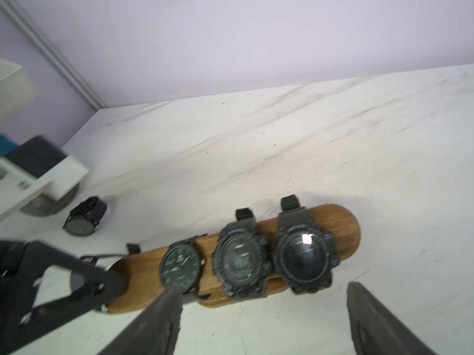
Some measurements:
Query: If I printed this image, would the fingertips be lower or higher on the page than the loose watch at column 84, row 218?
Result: lower
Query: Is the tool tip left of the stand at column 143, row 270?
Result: no
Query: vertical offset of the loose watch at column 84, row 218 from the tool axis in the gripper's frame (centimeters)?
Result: down 12.5
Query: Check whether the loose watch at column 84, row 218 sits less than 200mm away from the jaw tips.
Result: no
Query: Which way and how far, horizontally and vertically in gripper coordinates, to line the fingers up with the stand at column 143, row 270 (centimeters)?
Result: left 11.8, then down 7.9
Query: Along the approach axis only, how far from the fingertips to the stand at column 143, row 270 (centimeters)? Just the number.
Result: 8.0
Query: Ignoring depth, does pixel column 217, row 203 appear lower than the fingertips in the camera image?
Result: no
